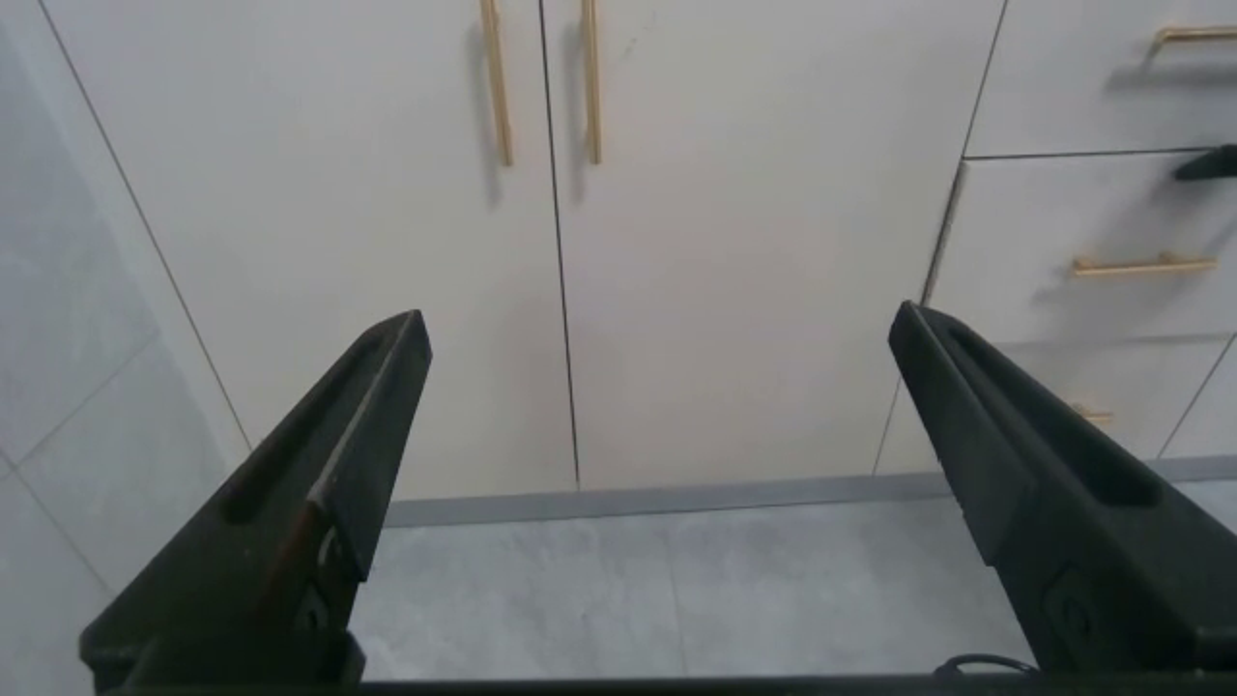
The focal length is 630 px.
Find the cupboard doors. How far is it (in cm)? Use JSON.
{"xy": [542, 232], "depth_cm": 64.0}
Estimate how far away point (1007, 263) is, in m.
0.714
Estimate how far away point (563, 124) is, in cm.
57.7
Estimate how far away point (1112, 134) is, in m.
0.631
